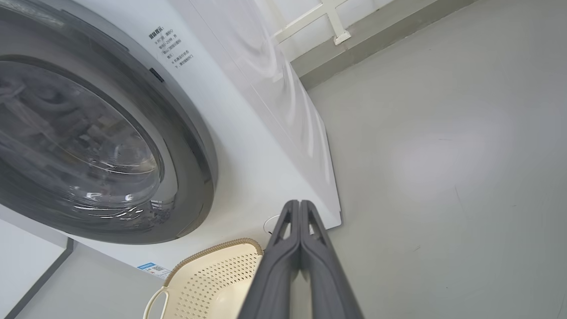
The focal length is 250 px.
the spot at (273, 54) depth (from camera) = 0.542 m.
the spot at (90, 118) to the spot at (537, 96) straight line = 0.812 m.
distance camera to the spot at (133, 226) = 0.479 m.
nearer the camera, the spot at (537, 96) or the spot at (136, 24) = The spot at (136, 24).
